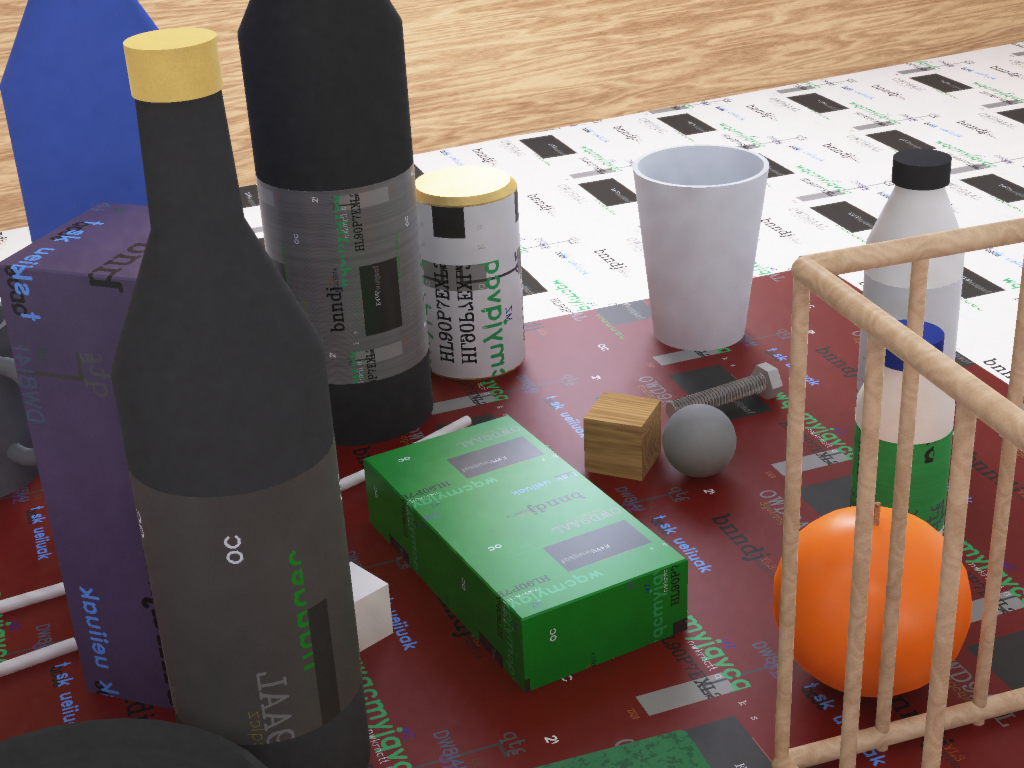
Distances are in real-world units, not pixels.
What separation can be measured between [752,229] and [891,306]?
145 millimetres

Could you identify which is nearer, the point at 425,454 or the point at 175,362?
the point at 175,362

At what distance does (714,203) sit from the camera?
2.921 ft

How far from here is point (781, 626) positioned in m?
0.559

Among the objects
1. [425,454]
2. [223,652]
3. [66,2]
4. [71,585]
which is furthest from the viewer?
[425,454]

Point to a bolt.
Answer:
(734, 390)

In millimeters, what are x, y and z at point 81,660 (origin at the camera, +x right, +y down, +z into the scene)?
(-190, 122, 653)

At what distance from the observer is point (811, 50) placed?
3.710 meters

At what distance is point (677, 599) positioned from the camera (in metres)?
0.670

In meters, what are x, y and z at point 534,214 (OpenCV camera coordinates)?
(0.045, -0.341, 2.970)

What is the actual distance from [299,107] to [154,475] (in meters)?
0.305

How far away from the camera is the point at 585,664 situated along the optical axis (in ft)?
2.157

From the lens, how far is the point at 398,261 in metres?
0.821

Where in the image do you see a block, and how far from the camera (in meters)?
(622, 435), 0.797 meters

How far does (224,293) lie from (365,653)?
0.783ft

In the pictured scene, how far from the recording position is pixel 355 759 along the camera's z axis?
0.595 meters

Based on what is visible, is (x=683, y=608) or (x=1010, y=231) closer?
(x=1010, y=231)

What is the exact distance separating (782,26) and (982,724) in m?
3.234

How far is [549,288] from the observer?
262.7 cm
